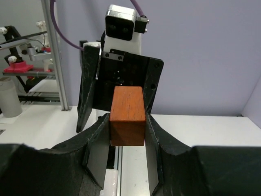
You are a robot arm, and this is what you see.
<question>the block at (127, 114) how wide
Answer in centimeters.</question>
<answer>3.0 centimeters</answer>
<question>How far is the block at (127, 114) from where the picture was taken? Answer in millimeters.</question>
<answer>About 136 millimeters from the camera.</answer>
